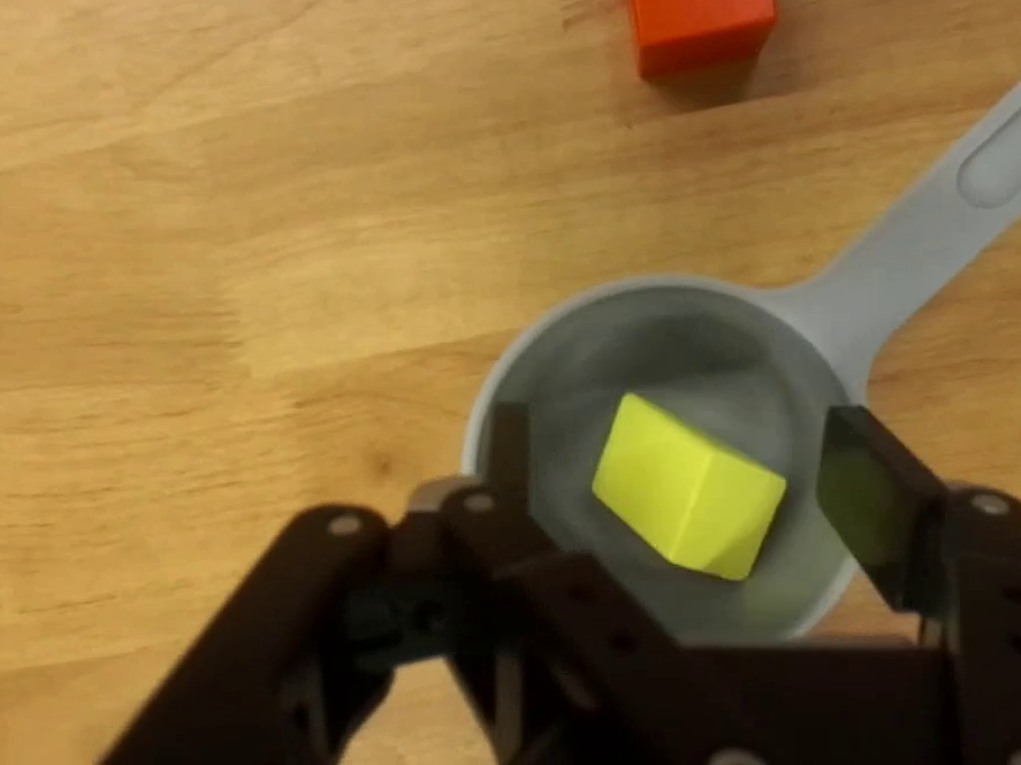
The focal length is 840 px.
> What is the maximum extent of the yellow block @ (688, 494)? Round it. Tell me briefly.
The real-world length of the yellow block @ (688, 494) comes to approximately 0.04 meters.
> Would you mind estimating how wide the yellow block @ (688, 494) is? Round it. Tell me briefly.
Edge to edge, the yellow block @ (688, 494) spans 0.03 meters.
